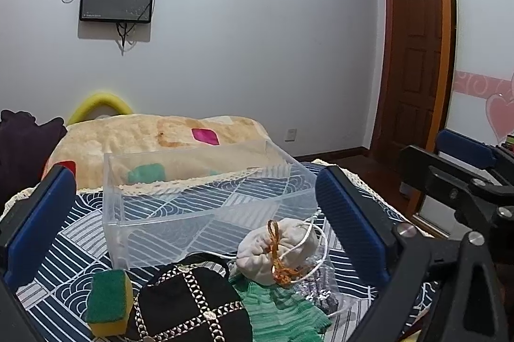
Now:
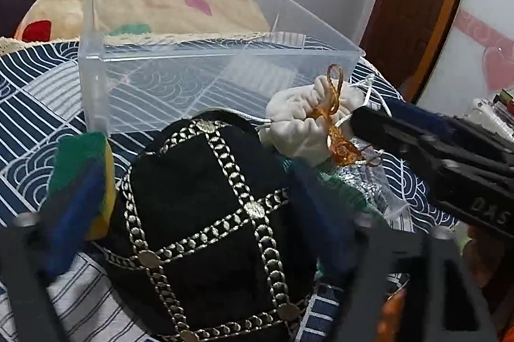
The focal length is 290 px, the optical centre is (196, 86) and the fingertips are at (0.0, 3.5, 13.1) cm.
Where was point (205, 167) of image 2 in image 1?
[181, 292]
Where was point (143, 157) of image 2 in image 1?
[145, 287]
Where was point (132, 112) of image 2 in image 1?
[145, 252]
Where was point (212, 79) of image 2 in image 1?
[208, 221]
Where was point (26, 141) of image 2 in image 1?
[68, 272]
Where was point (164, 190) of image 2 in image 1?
[157, 305]
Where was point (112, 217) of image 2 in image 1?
[128, 320]
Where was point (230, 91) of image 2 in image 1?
[220, 230]
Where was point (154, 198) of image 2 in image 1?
[151, 310]
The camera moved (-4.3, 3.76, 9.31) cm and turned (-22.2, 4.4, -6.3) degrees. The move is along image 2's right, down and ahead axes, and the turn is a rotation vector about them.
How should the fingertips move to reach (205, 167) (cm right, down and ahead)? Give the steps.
In image 1: (181, 292)
Lens distortion: too large to triangulate
Depth by eye ≈ 12.4 cm
Right of the camera = (x − centre x) × depth ÷ focal length = (205 − 196) × 12.4 ÷ 290 = 0.4 cm
Down from the camera = (y − centre y) × depth ÷ focal length = (167 − 86) × 12.4 ÷ 290 = 3.5 cm
From the fingertips = (right, down, depth) − fingertips = (0.4, 3.5, 12.4) − (0.0, 3.5, 13.1) = (0.4, 0.0, -0.7) cm
Between the fingers? yes
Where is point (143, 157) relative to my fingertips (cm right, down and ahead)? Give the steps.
In image 1: (145, 287)
Lens distortion: too large to triangulate
Depth by eye ≈ 12.8 cm
Right of the camera = (x − centre x) × depth ÷ focal length = (143 − 196) × 12.8 ÷ 290 = -2.3 cm
Down from the camera = (y − centre y) × depth ÷ focal length = (157 − 86) × 12.8 ÷ 290 = 3.1 cm
From the fingertips = (right, down, depth) − fingertips = (-2.3, 3.1, 12.8) − (0.0, 3.5, 13.1) = (-2.3, -0.4, -0.3) cm
Between the fingers? maybe
